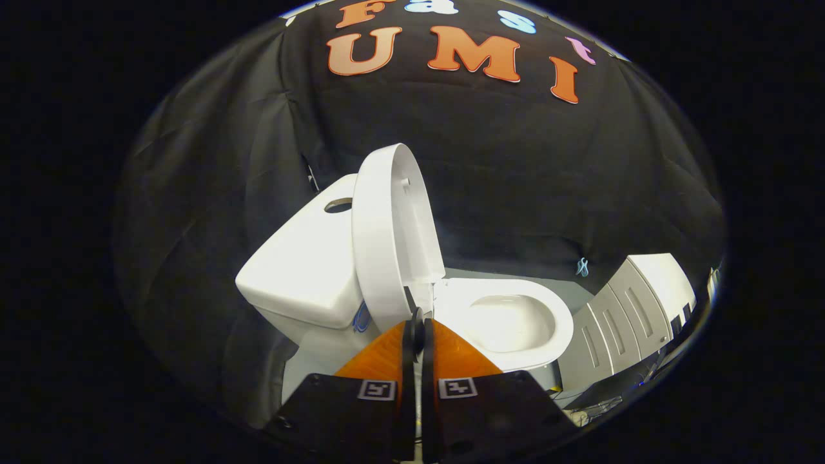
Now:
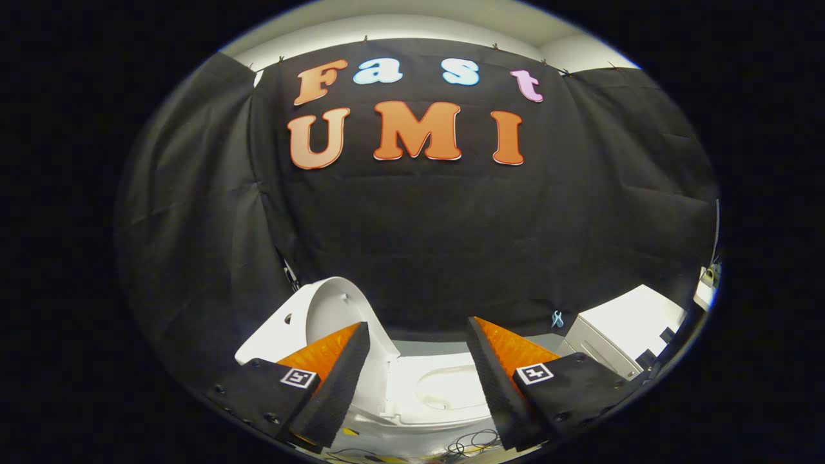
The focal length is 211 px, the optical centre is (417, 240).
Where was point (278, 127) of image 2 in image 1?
[313, 49]
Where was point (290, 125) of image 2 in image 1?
[329, 43]
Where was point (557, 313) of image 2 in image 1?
[583, 261]
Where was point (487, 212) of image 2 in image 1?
[540, 137]
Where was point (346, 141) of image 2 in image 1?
[396, 52]
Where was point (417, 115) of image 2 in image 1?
[476, 41]
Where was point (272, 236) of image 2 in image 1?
[298, 147]
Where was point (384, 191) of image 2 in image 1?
[436, 99]
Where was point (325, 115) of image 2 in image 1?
[372, 32]
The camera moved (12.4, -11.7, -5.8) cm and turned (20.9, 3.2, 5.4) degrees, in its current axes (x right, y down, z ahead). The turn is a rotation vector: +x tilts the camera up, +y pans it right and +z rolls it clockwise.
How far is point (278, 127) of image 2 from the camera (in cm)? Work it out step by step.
In image 1: (313, 49)
Lens distortion: too large to triangulate
Depth ≈ 72.1 cm
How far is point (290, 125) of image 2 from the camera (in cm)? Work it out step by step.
In image 1: (329, 43)
Lens distortion: too large to triangulate
Depth ≈ 72.0 cm
